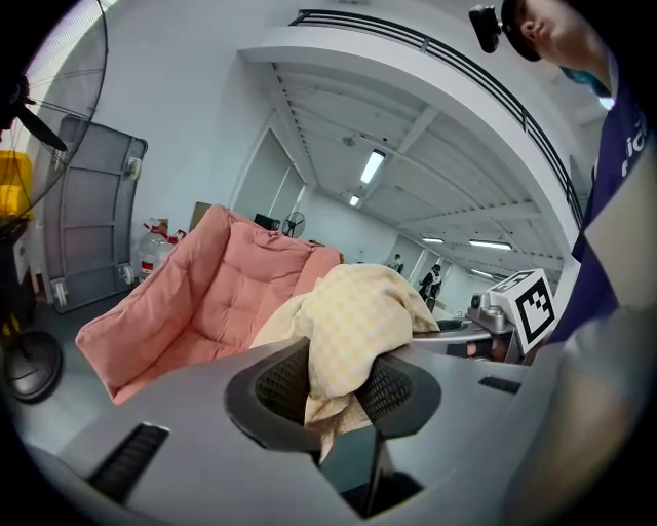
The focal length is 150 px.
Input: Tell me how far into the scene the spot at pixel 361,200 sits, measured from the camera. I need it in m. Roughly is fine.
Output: Somewhere near 4.8 metres.
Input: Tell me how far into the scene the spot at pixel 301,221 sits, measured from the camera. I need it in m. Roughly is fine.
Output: Somewhere near 4.3 metres.
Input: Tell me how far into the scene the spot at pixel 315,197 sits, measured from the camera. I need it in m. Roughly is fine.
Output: Somewhere near 5.1 metres.
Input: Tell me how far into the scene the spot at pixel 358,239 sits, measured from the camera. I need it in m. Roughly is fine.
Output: Somewhere near 5.0 metres.
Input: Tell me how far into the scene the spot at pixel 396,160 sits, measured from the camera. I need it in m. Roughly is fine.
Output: Somewhere near 2.3 metres.
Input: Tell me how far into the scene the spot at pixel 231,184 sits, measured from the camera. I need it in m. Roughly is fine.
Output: Somewhere near 1.9 metres.
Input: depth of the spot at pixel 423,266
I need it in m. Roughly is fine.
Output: Somewhere near 5.0 metres.
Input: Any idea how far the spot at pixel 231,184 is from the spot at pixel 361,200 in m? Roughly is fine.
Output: About 3.8 metres, straight-line.
